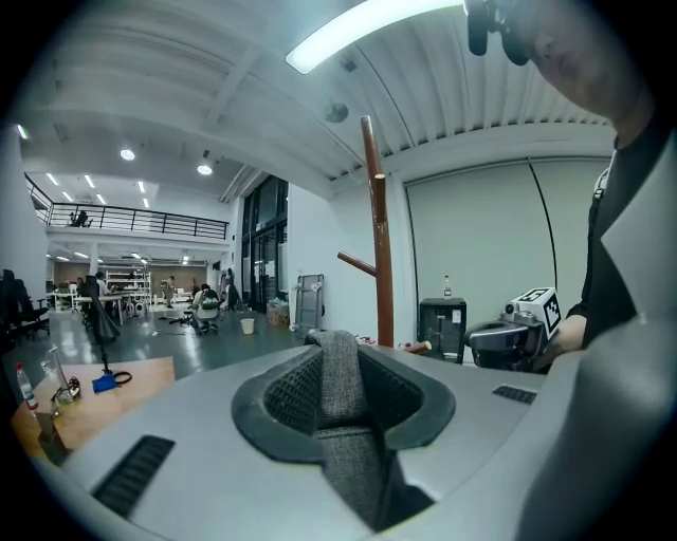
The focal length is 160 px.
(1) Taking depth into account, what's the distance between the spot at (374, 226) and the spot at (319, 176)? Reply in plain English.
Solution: The direct distance between the spot at (374, 226) and the spot at (319, 176) works out to 239 cm.
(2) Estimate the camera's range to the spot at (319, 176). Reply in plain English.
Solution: The spot at (319, 176) appears at a camera distance of 226 cm.
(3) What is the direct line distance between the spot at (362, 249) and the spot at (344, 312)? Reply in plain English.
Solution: The estimated distance from the spot at (344, 312) to the spot at (362, 249) is 97 cm.
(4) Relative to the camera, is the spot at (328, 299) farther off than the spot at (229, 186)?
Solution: No.
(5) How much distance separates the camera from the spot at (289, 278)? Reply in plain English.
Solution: The spot at (289, 278) is at a depth of 313 cm.
